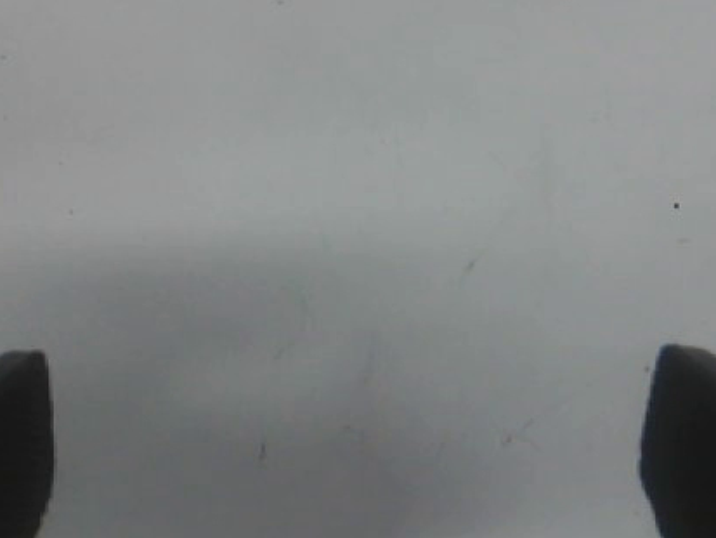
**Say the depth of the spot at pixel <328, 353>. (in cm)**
Approximately 25.7 cm.

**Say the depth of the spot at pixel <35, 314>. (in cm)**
Approximately 22.8 cm.

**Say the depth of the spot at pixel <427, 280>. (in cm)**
Approximately 26.2 cm.

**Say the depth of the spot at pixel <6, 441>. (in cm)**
Approximately 10.5 cm.

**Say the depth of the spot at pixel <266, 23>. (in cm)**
Approximately 23.0 cm.

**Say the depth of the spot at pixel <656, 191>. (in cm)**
Approximately 28.1 cm.

